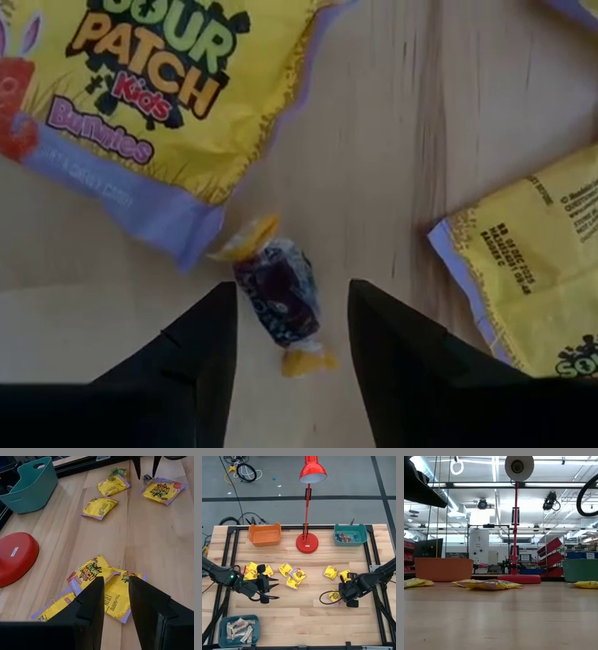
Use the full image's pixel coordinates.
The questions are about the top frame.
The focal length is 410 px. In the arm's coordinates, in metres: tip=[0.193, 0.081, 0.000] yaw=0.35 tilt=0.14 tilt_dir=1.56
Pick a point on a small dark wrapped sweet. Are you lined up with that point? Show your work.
Small dark wrapped sweet: at (278, 295)
Where the gripper would land: (284, 294)
Error right in the picture ≈ -0.002 m
Error up in the picture ≈ 0.001 m
Picture right, in the arm's axes = (cos(yaw), sin(yaw)) = (cos(0.35), sin(0.35)) = (0.939, 0.343)
Picture up, in the arm's axes = (-sin(yaw), cos(yaw)) = (-0.343, 0.939)
Move = error right × picture right + error up × picture up = -0.002 × (0.939, 0.343) + 0.001 × (-0.343, 0.939) = (-0.002, 0.000) m
Target = tip + move = (0.193, 0.081) + (-0.002, 0.000) = (0.191, 0.081) m
Length of the move = √((-0.002)² + 0.000²) = 0.002 m
Lined up (within 0.02 m)? 0.002 < 0.02, so yes
